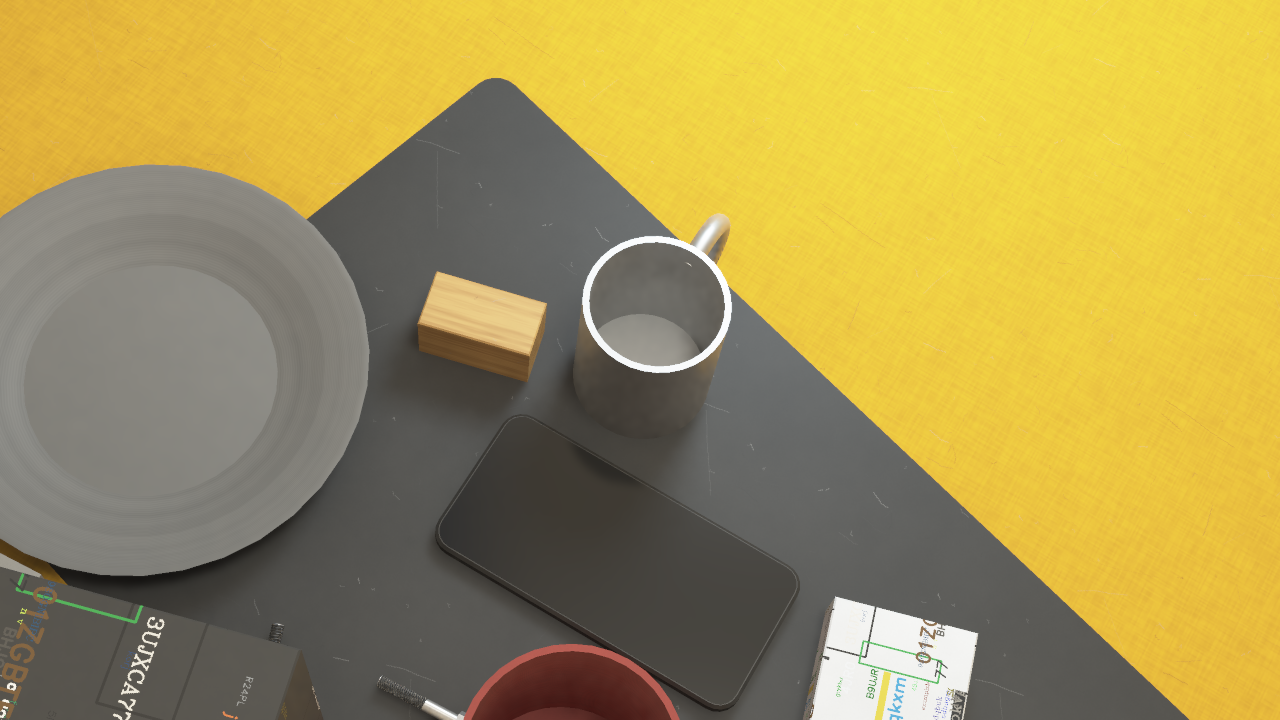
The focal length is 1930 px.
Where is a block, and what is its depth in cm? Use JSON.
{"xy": [481, 326], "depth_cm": 90.5}
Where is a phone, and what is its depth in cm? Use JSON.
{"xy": [618, 561], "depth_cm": 89.3}
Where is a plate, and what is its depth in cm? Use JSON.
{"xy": [168, 368], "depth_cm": 91.6}
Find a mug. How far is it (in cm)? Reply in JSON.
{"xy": [652, 326], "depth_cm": 94.5}
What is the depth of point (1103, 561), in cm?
92.2
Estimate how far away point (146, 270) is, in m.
0.93
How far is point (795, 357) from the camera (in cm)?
94.9
